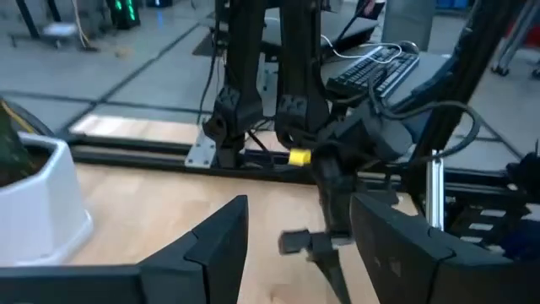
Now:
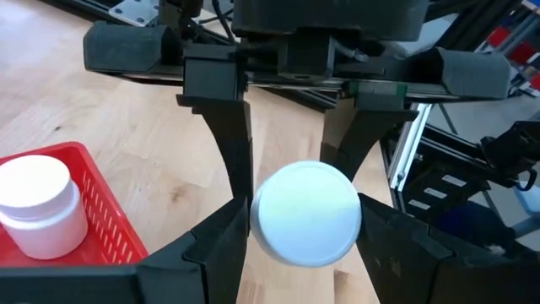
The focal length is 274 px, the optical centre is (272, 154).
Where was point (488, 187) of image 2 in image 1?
[528, 211]
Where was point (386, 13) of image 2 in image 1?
moved
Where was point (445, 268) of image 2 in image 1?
on the gripper
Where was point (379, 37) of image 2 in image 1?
moved
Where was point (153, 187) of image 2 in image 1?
[254, 294]
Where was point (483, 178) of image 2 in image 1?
[519, 204]
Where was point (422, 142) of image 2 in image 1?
[448, 188]
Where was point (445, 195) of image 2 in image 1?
[491, 227]
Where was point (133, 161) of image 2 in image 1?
hidden
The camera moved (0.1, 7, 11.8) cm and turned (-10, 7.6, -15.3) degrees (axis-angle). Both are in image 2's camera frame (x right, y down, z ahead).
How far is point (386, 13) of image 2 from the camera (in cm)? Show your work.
Match in image 1: it moved, so can't triangulate
Depth by eye ≈ 6.8 cm
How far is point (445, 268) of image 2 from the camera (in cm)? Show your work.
Match in image 1: it moves with the camera, so can't triangulate
Depth by eye ≈ 5.6 cm
